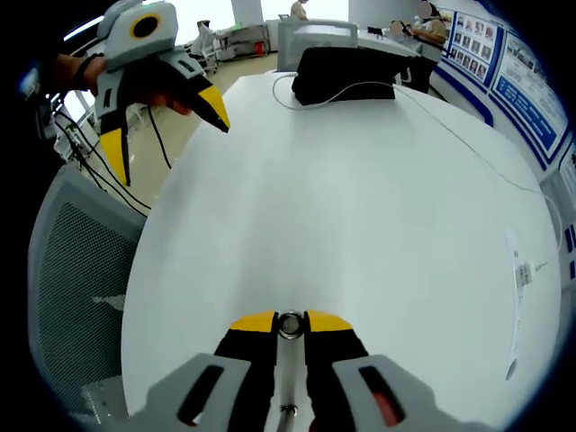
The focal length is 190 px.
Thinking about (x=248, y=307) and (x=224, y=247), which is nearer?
(x=248, y=307)

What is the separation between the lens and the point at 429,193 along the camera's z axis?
0.653 feet

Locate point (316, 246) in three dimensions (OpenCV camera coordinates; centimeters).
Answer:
(2.4, 2.2, 17.9)

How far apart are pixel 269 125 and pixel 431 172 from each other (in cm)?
26.0

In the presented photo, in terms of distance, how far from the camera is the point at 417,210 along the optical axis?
0.19 m

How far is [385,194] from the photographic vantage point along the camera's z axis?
0.661 ft

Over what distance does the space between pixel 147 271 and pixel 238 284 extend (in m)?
0.12

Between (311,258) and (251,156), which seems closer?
(311,258)

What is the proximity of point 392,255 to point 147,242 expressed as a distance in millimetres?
288

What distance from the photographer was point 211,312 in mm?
154

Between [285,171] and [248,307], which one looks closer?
[248,307]

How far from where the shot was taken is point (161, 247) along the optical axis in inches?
7.38

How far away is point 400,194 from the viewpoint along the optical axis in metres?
0.20

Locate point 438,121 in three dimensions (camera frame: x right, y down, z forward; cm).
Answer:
(33.0, -22.6, 28.3)

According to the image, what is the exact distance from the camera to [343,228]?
18.6cm

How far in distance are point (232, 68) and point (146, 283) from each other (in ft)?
12.68

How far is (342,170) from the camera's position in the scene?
0.22 metres

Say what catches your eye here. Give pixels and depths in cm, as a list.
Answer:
- metal pin (290, 327): 10.2 cm
